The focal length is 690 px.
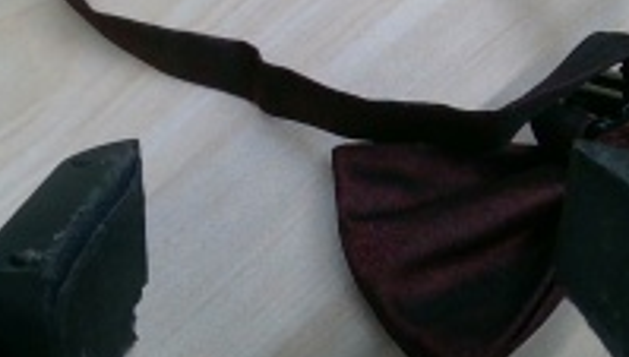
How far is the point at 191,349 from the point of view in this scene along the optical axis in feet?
0.475

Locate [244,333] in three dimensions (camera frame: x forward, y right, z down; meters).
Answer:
(0.146, -0.015, 0.032)

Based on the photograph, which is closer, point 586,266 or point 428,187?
point 586,266

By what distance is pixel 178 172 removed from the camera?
16.1 centimetres

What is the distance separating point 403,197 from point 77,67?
0.293 ft

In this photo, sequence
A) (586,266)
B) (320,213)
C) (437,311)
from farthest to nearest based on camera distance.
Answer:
(320,213) > (437,311) > (586,266)

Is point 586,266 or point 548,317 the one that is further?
point 548,317

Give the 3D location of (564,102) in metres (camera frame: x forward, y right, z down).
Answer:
(0.135, 0.049, -0.015)

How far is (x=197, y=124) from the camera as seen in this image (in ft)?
0.542

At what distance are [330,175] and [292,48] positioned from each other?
36 mm

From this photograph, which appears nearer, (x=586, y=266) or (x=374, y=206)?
(x=586, y=266)

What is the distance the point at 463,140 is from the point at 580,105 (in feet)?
0.084

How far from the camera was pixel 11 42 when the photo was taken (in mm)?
177

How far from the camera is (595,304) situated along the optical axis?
0.092m

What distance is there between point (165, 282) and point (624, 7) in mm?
132

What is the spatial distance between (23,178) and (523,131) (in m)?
0.116

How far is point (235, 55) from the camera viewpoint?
16.1 cm

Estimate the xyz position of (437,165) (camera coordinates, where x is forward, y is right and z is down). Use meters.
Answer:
(0.152, 0.027, -0.003)

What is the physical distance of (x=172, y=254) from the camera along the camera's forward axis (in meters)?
0.153

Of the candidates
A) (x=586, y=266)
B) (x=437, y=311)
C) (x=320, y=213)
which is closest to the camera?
(x=586, y=266)

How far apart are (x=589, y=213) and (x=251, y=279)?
7.9 centimetres

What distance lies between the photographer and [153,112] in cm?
16.7

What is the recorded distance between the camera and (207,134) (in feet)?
0.538
